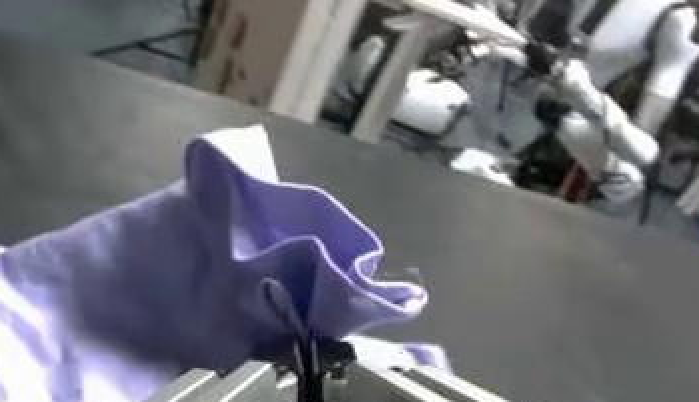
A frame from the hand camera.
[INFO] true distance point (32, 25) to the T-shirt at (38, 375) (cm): 246.5
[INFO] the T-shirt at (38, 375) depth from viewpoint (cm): 26.1
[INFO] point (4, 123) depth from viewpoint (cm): 41.7
